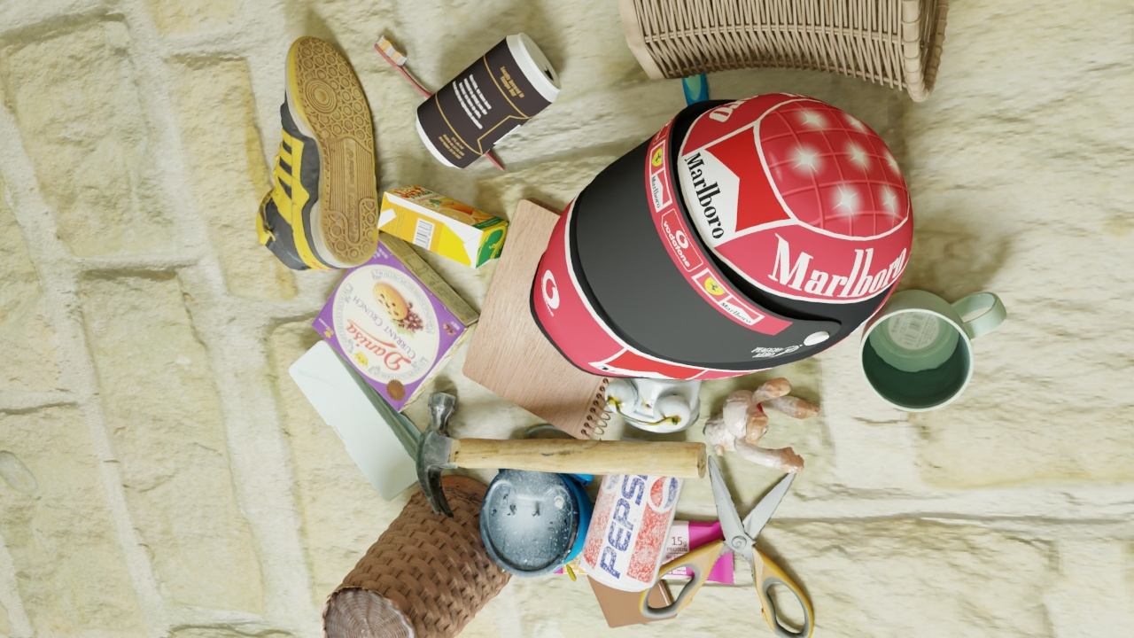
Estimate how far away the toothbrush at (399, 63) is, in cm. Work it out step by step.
Opposite edges: (378, 39), (504, 167)
Actual size across the view ≈ 18.1 cm
Apparent size = sqrt((504 - 378)^2 + (167 - 39)^2) = 180 px
Focal length ≈ 810 px
Distance from the camera = focal length * actual size / apparent size = 810 * 18.1 / 180 = 81.5 cm
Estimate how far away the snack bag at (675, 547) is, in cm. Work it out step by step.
Opposite edges: (556, 571), (734, 577)
Actual size across the view ≈ 18.9 cm
Apparent size = sqrt((734 - 556)^2 + (577 - 571)^2) = 178 px
Distance from the camera = focal length * actual size / apparent size = 810 * 18.9 / 178 = 86.0 cm
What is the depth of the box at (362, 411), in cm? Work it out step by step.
Opposite edges: (308, 350), (417, 482)
Actual size across the view ≈ 19.9 cm
Apparent size = sqrt((417 - 308)^2 + (482 - 350)^2) = 171 px
Distance from the camera = focal length * actual size / apparent size = 810 * 19.9 / 171 = 94.3 cm
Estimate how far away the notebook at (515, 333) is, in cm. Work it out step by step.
Opposite edges: (536, 202), (536, 416)
Actual size across the view ≈ 21.9 cm
Apparent size = 416 - 202 = 214 px
Distance from the camera = focal length * actual size / apparent size = 810 * 21.9 / 214 = 82.9 cm
